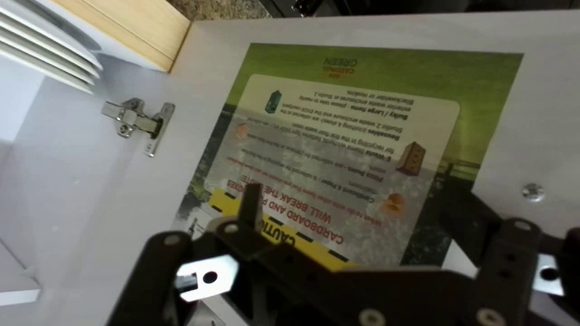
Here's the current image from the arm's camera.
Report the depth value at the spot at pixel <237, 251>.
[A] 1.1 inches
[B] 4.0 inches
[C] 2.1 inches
B
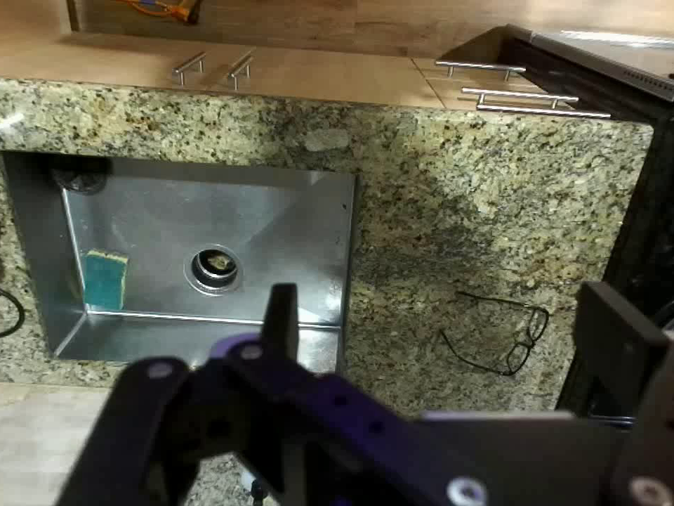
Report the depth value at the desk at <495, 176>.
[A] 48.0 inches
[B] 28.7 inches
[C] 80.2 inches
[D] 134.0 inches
B
